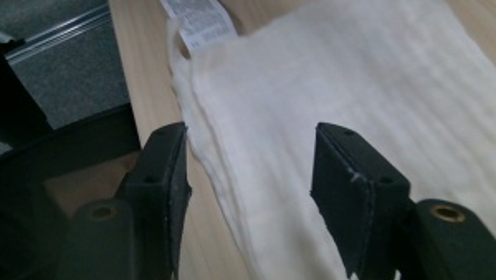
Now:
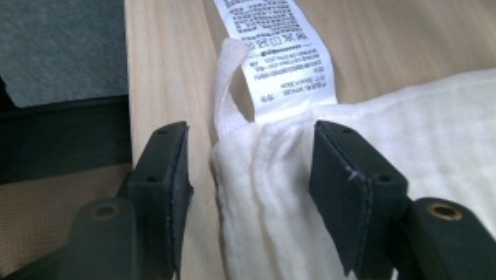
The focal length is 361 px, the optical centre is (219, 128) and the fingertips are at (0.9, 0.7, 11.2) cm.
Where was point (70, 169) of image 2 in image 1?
[103, 163]
